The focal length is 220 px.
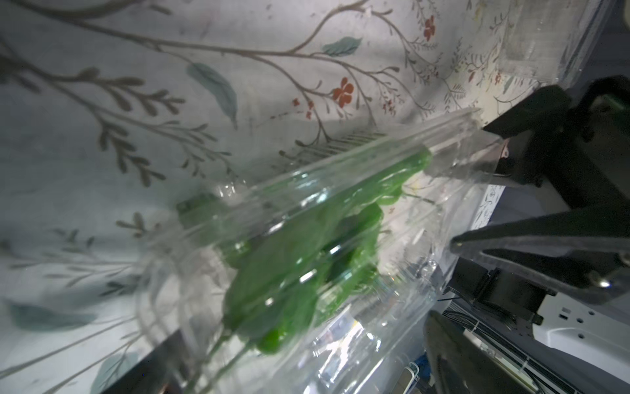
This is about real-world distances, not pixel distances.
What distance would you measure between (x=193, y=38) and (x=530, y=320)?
1.597ft

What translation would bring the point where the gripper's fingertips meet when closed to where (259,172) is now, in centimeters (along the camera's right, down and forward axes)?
(-2.9, -6.2, 2.0)

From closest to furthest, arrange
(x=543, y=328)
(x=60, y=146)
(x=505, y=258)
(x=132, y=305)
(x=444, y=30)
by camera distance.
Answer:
(x=60, y=146) < (x=132, y=305) < (x=505, y=258) < (x=444, y=30) < (x=543, y=328)

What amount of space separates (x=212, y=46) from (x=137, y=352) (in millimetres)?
139

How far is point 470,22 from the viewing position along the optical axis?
0.184 m

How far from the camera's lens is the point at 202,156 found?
0.096 meters

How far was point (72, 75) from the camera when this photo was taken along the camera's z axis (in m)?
0.066

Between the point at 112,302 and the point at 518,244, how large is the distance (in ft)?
0.635

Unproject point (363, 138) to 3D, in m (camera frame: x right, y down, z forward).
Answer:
(0.035, -0.039, 0.156)

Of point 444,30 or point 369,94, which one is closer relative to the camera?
point 369,94

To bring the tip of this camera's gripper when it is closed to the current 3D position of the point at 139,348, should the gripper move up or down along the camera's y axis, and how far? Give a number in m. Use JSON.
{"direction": "down", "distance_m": 0.021}

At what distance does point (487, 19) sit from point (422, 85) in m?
0.099

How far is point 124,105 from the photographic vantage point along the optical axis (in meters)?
0.075

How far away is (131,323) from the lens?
0.104m

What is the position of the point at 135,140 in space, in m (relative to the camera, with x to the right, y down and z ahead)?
(-0.065, -0.019, 0.080)

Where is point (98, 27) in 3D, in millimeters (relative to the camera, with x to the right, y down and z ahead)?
(-64, -47, 65)

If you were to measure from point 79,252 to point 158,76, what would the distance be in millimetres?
68

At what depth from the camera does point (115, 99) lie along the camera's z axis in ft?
0.239

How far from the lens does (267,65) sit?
0.098m

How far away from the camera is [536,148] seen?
5.49 inches

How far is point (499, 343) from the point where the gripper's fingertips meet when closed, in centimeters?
81.4

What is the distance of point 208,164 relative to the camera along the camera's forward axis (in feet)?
0.324

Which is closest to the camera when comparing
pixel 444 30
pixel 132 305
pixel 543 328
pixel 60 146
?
pixel 60 146

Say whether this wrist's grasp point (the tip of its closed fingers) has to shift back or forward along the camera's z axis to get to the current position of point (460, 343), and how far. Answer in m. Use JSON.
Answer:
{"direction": "back", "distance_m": 0.022}

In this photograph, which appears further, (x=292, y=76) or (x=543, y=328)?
(x=543, y=328)

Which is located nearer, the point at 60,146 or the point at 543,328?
the point at 60,146
